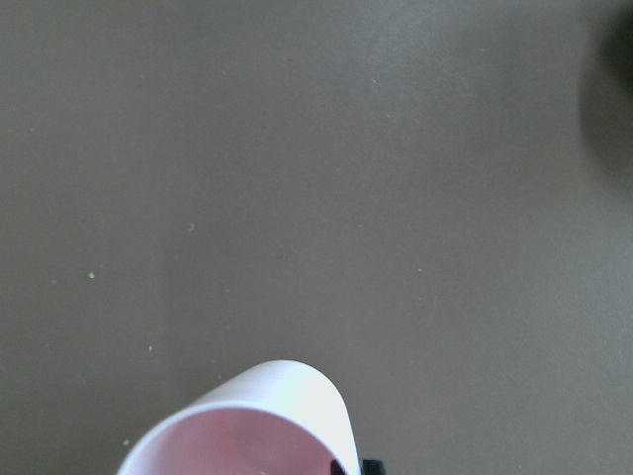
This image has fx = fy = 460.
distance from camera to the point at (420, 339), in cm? 22.2 centimeters.
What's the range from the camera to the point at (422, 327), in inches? 8.8 inches.
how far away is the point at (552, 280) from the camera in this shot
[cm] Around 22.4 centimeters.
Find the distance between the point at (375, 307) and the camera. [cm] Approximately 22.4 centimeters.
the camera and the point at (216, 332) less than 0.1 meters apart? No.
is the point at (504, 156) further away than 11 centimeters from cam Yes.
